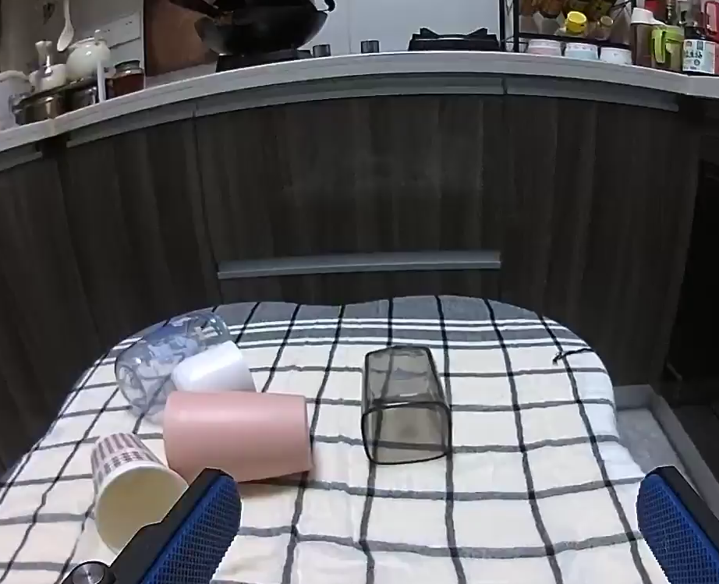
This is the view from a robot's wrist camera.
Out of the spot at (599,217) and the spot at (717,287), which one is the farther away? the spot at (599,217)
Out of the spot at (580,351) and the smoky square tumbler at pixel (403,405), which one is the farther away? the spot at (580,351)
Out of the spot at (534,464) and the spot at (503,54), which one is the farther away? the spot at (503,54)
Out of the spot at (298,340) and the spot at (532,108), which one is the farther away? the spot at (532,108)
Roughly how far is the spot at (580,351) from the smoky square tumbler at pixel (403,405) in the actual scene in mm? 241 millimeters
